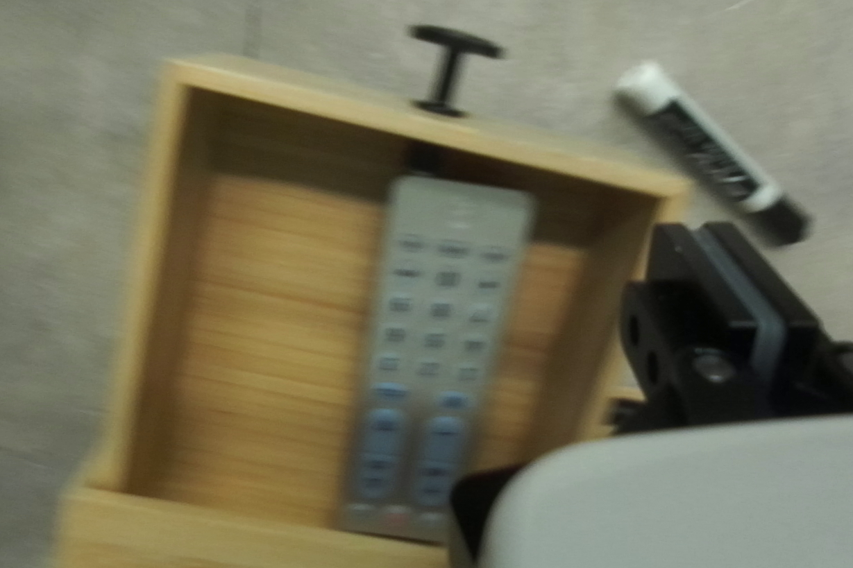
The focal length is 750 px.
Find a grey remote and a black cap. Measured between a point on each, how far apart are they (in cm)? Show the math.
Grey remote: pixel (445, 330), depth ≈ 26.9 cm
Black cap: pixel (783, 221), depth ≈ 36.2 cm
Offset in the image plane ≈ 17.2 cm
Depth offset = 36.2 − 26.9 = 9.3 cm
Distance = √(offset in the image plane² + depth offset²) = √(17.2² + 9.3²) = 19.6 cm
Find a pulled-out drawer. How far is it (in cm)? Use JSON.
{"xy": [137, 288], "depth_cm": 22.3}
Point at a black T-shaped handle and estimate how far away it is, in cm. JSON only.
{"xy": [448, 66], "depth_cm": 23.2}
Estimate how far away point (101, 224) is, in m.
0.374
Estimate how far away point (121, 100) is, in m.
0.354
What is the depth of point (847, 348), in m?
0.123
